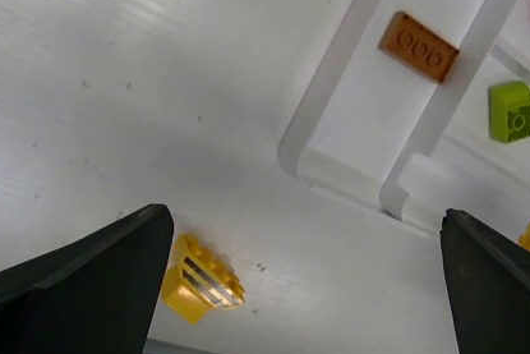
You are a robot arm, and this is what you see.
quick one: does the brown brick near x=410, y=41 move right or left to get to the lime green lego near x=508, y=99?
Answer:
right
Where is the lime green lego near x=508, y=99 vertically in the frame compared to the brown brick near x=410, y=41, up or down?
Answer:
down
